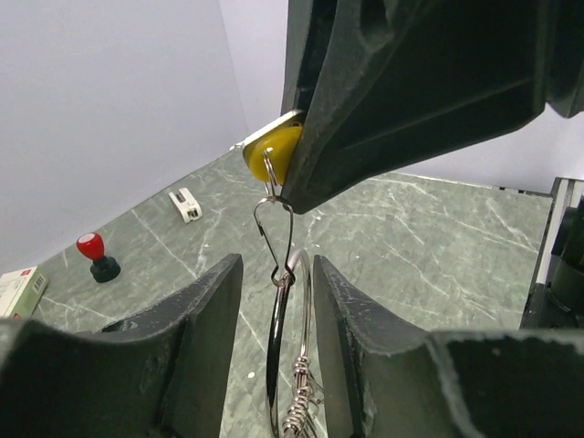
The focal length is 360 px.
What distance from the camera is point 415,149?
0.352ft

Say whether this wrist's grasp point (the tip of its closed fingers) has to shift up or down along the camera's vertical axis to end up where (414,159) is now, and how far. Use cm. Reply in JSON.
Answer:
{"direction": "up", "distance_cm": 3.8}

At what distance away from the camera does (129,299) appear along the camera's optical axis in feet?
1.695

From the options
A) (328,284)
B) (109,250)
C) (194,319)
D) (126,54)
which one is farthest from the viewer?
(126,54)

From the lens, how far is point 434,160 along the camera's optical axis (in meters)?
0.709

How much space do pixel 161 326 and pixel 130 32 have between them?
2.500 ft

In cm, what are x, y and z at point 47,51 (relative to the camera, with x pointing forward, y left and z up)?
(57.9, 39.9, 27.9)

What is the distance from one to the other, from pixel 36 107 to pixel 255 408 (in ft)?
1.934

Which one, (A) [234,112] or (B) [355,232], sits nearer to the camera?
(B) [355,232]

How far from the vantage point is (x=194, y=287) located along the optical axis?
10.4 centimetres

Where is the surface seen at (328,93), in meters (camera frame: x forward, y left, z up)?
(0.080, -0.008, 0.029)

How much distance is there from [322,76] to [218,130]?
34.56 inches

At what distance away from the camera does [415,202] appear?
0.611 metres

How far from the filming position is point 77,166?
668 millimetres

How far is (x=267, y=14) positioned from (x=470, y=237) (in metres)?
0.601

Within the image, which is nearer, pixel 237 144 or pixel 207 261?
pixel 207 261

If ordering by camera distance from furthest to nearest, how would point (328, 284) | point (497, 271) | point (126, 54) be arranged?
1. point (126, 54)
2. point (497, 271)
3. point (328, 284)

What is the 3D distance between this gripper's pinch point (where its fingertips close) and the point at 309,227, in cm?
44.8

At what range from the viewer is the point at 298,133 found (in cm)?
10.2

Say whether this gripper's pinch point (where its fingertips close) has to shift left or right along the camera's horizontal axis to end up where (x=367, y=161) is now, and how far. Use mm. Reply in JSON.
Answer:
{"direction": "right", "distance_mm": 22}

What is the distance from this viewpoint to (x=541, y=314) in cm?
38.5

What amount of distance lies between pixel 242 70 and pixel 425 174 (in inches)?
19.74

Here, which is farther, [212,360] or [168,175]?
[168,175]

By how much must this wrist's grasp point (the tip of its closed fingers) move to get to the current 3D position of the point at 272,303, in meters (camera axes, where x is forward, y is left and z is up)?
(0.318, 0.026, -0.088)

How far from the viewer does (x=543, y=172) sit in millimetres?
607

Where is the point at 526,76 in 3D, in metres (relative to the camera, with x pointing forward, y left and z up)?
(0.080, -0.054, 0.033)

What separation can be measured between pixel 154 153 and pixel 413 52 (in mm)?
793
